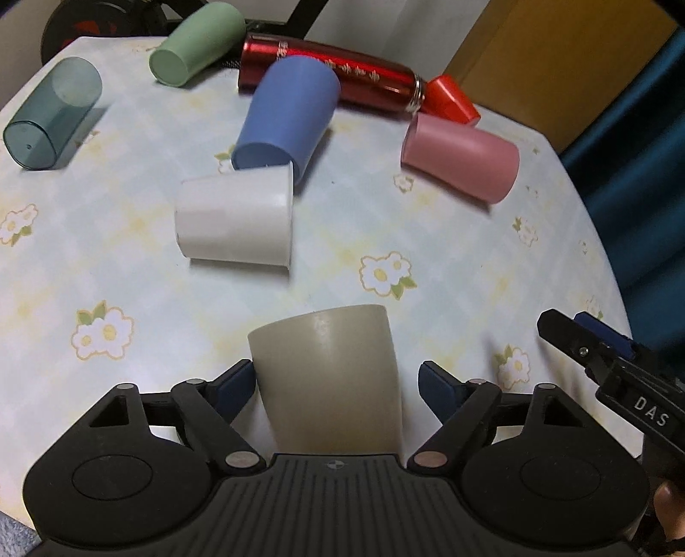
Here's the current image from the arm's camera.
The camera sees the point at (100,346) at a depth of 15.1 cm.
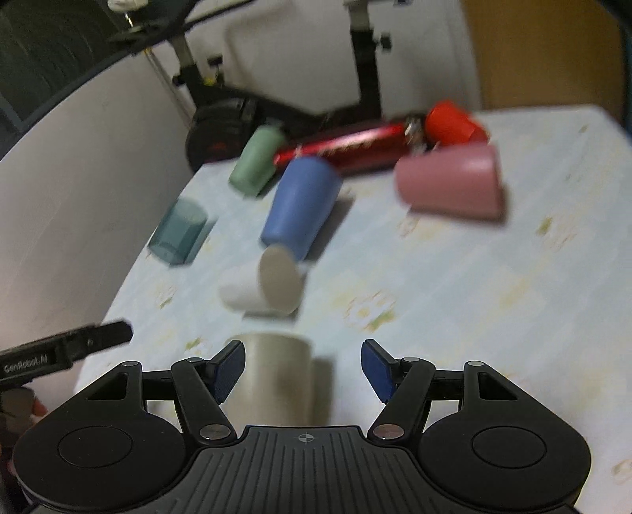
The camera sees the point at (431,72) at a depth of 79.7 cm.
